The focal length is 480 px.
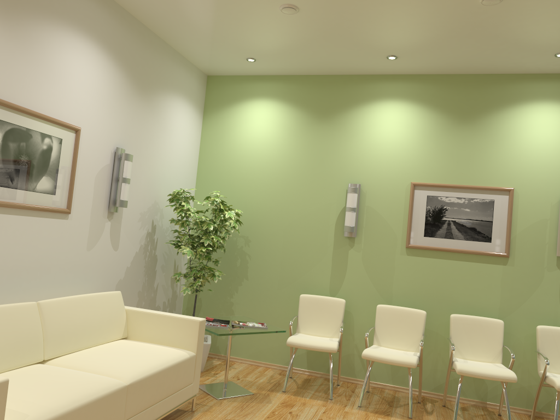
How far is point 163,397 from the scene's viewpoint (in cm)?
339

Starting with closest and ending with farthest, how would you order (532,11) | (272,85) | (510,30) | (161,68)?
1. (532,11)
2. (510,30)
3. (161,68)
4. (272,85)

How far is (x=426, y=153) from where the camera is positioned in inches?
202

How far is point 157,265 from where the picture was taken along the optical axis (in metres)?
5.18

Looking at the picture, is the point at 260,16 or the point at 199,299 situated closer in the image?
the point at 260,16

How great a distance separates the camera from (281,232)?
5514 millimetres

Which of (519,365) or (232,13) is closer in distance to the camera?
(232,13)

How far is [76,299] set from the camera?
3.53 meters

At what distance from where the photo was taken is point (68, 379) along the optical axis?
281 cm

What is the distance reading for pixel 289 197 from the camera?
5524 mm

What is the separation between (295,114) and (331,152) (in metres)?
0.62

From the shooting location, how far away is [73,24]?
3.74 meters

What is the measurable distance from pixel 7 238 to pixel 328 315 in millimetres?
3104

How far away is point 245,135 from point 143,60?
152 cm

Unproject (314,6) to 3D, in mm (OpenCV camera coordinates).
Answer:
(278, -1652, 3944)

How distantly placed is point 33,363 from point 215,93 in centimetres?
379

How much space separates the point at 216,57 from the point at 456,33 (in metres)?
2.50

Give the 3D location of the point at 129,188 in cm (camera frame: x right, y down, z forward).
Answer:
(-143, -20, 460)

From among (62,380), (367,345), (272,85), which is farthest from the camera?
(272,85)

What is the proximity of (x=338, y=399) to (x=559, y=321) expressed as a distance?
224cm

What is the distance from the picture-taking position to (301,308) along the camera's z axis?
5.15 metres

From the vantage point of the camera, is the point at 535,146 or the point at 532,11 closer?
the point at 532,11

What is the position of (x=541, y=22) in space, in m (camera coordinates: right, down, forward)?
(2.07, -1.48, 3.84)
